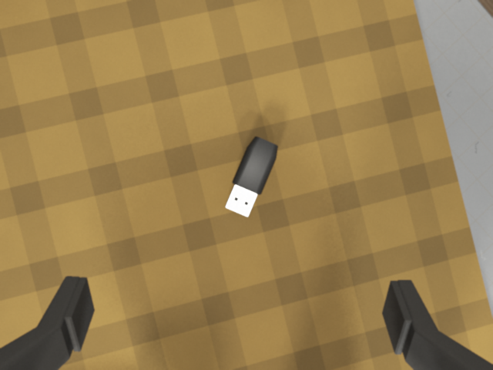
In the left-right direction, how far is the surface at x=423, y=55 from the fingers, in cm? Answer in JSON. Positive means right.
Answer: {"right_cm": 9.3}
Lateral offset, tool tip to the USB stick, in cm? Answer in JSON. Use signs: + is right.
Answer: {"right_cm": 0.5}
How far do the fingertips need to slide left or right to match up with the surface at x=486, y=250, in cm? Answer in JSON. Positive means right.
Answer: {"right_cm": 12.7}
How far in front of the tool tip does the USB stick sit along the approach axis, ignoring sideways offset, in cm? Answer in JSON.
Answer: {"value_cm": 7.8}
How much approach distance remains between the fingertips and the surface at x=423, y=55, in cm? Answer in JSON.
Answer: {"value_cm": 12.6}
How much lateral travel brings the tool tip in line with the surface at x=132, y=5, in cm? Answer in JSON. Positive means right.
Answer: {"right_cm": -5.3}
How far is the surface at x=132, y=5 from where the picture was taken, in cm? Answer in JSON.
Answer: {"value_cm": 22.7}
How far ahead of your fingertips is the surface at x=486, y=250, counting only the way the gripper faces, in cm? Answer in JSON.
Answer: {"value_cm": 7.3}
